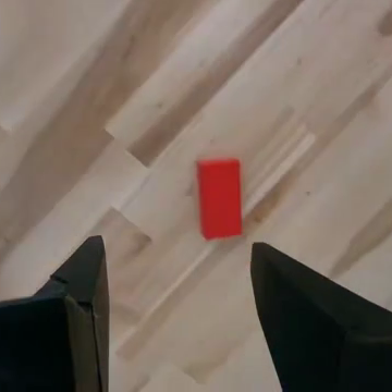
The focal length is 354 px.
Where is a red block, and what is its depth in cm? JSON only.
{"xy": [219, 196], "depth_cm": 28.0}
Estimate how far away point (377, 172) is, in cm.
31.2
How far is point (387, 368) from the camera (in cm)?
4.7
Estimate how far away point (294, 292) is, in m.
0.074
